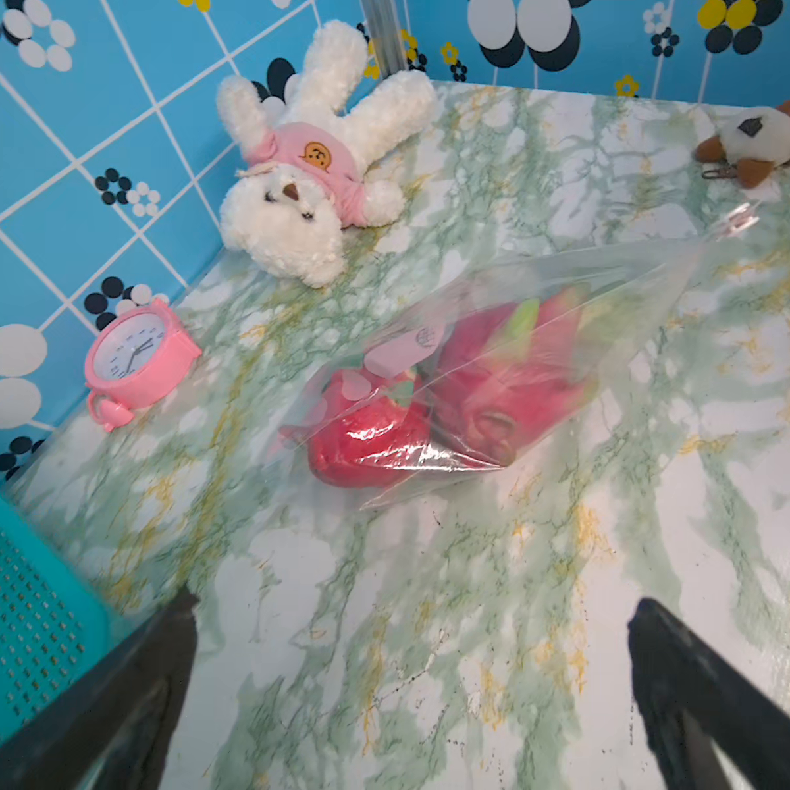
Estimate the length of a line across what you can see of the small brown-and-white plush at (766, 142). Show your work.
Real size ≈ 6.4 cm
Endpoints: (747, 110), (780, 166)
Size in pixels = sqrt((780 - 747)^2 + (166 - 110)^2) = 65 px
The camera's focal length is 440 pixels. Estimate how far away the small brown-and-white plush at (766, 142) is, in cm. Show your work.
Depth = focal length * real size / size in pixels = 440 * 6.4 / 65 = 43.3 cm
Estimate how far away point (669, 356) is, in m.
0.375
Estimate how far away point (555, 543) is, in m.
0.322
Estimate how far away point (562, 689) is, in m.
0.279
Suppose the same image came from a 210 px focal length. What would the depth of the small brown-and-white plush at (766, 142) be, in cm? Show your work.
Depth = focal length * real size / size in pixels = 210 * 6.4 / 65 = 20.7 cm
